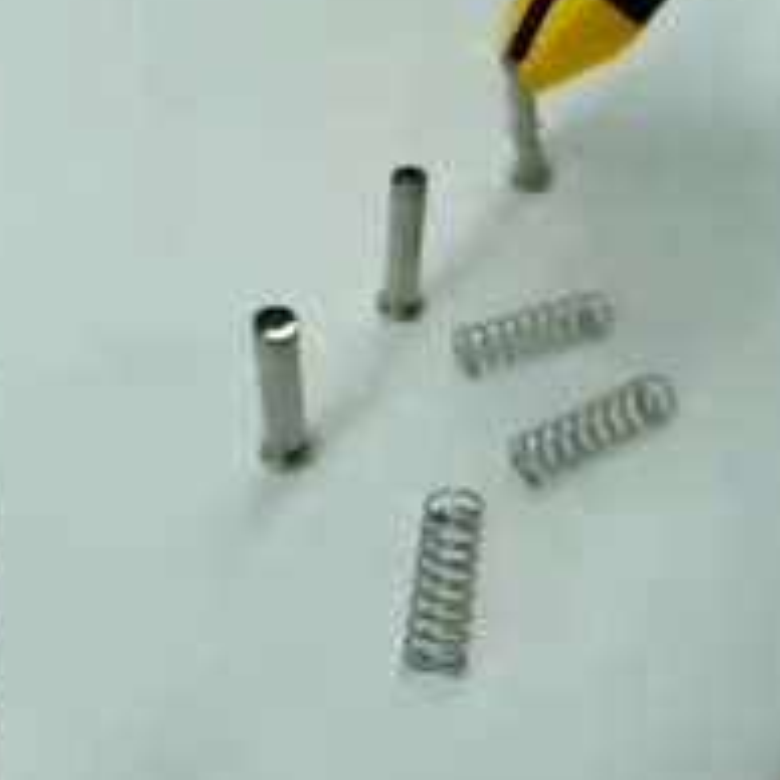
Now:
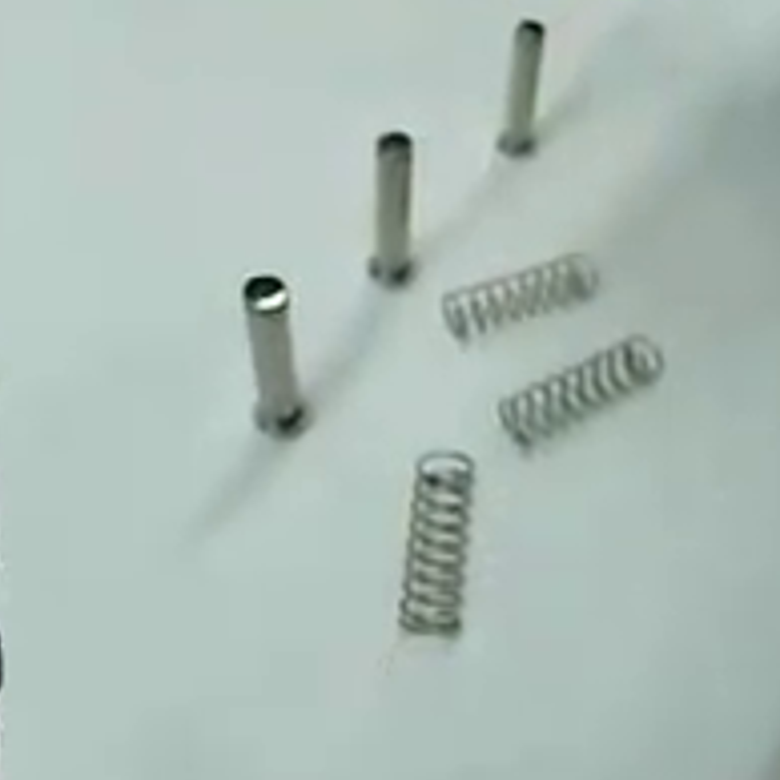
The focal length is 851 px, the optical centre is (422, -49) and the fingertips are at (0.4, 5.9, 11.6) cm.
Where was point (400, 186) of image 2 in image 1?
[412, 221]
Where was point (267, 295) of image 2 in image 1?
[277, 326]
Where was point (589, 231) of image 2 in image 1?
[602, 269]
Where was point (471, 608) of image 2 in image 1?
[478, 646]
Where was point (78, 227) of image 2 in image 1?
[85, 251]
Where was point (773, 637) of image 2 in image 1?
[777, 674]
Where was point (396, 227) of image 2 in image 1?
[407, 262]
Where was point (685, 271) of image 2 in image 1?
[699, 310]
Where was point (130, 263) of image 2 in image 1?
[138, 289]
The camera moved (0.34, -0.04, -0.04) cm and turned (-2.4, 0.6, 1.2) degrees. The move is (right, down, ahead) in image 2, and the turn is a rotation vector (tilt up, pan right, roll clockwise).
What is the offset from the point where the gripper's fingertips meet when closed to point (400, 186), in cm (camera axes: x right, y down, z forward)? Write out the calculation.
Match in image 1: (412, 221)
Lens distortion: small
With the camera's turn undone = (412, 221) rotated by (2.4, -0.6, -1.2) degrees = (408, 183)
Shift in x = 408 - 400 = 8 px, too small to triangulate
Estimated depth ≈ 26.2 cm
Right of the camera ≈ -0.7 cm
Down from the camera ≈ 7.5 cm
From the fingertips = (right, down, depth) - fingertips = (-0.7, 7.5, 26.2) - (0.4, 5.9, 11.6) = (-1.1, 1.6, 14.6) cm
Between the fingers? no
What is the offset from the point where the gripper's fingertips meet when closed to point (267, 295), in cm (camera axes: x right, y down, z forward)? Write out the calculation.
Match in image 1: (277, 326)
Lens distortion: too large to triangulate
Estimated depth ≈ 19.9 cm
Right of the camera ≈ -3.9 cm
Down from the camera ≈ 8.7 cm
From the fingertips = (right, down, depth) - fingertips = (-3.9, 8.7, 19.9) - (0.4, 5.9, 11.6) = (-4.3, 2.8, 8.3) cm
Between the fingers? no
